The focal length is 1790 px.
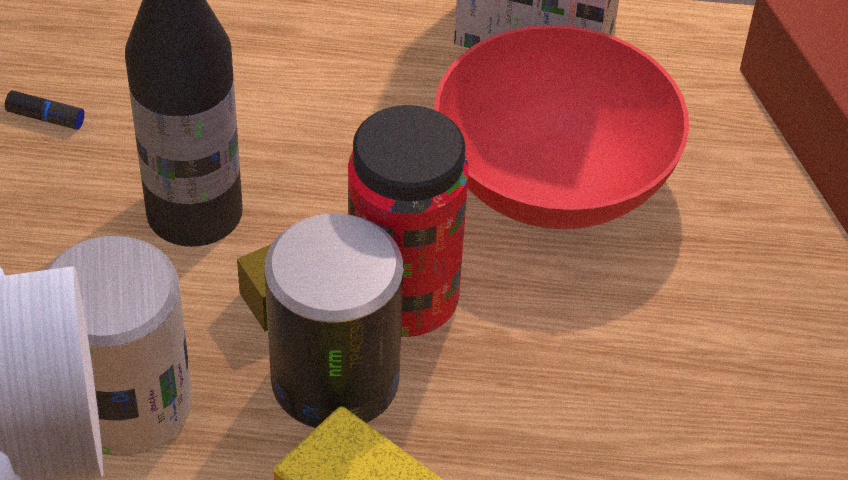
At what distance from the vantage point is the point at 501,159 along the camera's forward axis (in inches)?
45.14

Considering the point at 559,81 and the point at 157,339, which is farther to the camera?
the point at 559,81

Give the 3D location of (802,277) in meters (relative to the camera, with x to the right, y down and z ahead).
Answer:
(0.232, 0.023, 1.098)

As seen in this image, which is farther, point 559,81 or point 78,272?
point 559,81

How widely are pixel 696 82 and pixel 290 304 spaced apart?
393 mm

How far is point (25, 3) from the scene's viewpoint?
4.043 ft

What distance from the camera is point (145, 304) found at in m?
0.930

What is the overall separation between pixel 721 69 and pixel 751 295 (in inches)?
7.64

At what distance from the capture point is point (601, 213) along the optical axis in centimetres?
106.1

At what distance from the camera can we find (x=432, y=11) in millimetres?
1240

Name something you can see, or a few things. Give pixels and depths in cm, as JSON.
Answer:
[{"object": "bowl", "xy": [564, 124], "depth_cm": 116.7}, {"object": "can", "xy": [334, 317], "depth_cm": 93.2}]

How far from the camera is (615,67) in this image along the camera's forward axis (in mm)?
1153

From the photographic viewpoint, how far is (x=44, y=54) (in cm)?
120.1

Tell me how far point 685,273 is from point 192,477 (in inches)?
12.84

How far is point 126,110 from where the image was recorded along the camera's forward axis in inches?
46.08

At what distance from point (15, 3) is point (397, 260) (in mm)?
421

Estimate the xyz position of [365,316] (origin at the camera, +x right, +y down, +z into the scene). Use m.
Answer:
(-0.031, 0.040, 0.936)

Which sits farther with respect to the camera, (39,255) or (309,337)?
(39,255)
